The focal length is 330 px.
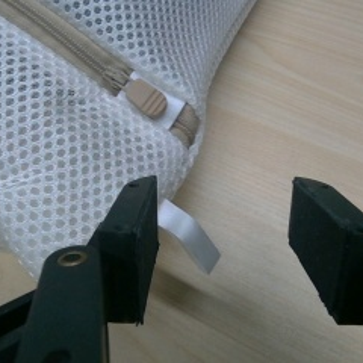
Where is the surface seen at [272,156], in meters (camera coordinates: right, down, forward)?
(0.047, -0.013, 0.168)

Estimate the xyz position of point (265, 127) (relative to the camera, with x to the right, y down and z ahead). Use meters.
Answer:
(0.046, -0.029, 0.178)

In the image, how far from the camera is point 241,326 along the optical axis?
0.126 meters

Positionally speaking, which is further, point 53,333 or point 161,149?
point 161,149

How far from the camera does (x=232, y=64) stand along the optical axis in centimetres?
20.4

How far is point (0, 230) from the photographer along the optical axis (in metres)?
0.120

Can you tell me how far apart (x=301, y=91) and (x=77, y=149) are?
0.447ft

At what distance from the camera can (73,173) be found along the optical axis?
0.396 feet

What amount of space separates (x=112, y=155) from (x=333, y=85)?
0.479 feet

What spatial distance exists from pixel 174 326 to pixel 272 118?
119 mm

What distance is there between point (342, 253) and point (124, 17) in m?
0.121

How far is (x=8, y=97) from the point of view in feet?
0.395

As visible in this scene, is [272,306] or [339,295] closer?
[339,295]

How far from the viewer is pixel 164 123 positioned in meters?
0.132

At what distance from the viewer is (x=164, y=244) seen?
0.143m

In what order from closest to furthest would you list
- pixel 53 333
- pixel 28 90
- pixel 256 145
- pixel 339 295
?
pixel 53 333 < pixel 339 295 < pixel 28 90 < pixel 256 145

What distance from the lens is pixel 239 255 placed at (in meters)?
0.141

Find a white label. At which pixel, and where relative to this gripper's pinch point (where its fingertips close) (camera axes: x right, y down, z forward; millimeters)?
(191, 239), offset (-10, 14, 3)
